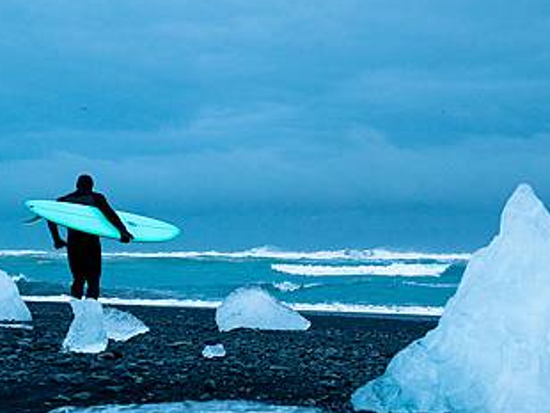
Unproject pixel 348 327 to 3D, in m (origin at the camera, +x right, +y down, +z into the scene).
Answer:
(1.38, 2.26, 14.70)

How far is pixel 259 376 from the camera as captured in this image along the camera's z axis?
7747 millimetres

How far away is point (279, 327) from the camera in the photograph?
13.4 meters

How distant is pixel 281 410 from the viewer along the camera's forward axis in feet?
19.5

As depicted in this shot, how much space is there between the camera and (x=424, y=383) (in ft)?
19.7

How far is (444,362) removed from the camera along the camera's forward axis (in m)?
6.04

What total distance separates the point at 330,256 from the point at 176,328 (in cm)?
4679

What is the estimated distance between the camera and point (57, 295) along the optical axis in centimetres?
2418

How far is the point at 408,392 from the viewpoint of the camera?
6.01 meters

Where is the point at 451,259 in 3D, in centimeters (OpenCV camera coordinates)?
(1215, 371, 5452)

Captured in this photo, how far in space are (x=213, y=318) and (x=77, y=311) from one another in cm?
716

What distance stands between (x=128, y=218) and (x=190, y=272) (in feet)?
89.4

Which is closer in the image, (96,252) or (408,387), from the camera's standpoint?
(408,387)

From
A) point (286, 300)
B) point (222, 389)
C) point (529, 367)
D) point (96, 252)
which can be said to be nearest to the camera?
point (529, 367)

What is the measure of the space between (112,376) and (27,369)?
97cm

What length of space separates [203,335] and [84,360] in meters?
3.67

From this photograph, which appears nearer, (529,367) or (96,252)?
(529,367)

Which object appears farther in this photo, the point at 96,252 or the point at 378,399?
the point at 96,252

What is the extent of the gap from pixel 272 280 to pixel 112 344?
24.5m

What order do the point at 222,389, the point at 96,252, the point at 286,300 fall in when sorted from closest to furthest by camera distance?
the point at 222,389 < the point at 96,252 < the point at 286,300

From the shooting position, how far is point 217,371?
7988 mm

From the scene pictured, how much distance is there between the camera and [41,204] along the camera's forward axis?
1173 centimetres

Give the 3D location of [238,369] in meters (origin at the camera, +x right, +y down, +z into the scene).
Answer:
(-0.38, 1.70, 8.17)
